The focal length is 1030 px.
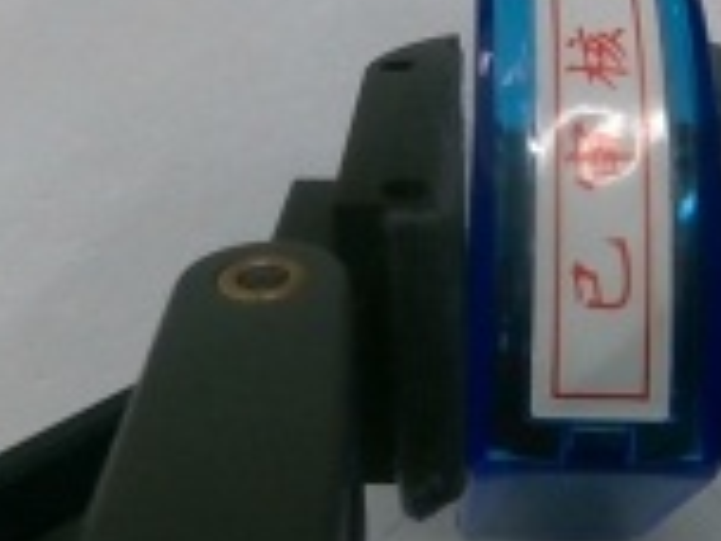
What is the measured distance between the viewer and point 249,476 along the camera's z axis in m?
0.063

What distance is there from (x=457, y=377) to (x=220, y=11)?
81 mm

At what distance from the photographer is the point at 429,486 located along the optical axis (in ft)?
0.317

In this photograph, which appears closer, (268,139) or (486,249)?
(486,249)

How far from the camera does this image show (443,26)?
5.79 inches

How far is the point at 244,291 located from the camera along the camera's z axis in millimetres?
80

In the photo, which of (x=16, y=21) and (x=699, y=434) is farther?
(x=16, y=21)

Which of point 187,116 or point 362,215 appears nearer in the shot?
point 362,215

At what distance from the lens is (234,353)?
2.89 inches

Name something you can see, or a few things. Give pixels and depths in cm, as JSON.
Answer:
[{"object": "blue stamp", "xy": [590, 230], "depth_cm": 9.3}]

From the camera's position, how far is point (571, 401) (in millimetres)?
93

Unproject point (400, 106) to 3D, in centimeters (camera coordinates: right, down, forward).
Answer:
(0.4, -1.6, 10.2)

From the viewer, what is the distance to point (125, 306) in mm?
139

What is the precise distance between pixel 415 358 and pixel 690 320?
0.085ft

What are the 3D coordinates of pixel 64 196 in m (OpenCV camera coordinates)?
(-0.039, -0.010, 0.145)

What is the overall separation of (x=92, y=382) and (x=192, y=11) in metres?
0.055

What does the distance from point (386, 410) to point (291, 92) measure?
0.066 m

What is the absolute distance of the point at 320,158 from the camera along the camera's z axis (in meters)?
0.143
